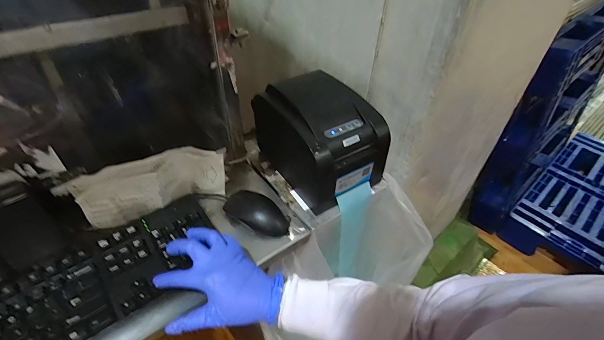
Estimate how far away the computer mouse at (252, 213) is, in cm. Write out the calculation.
Edge pixels: (227, 198), (288, 232)
Actual span: about 11.6 cm
Span in pixels = sqrt((288 - 227)^2 + (232 - 198)^2) = 70 px
Focal length: about 320 px
Depth = focal length * actual span / span in pixels = 320 * 11.6 / 70 = 53.0 cm
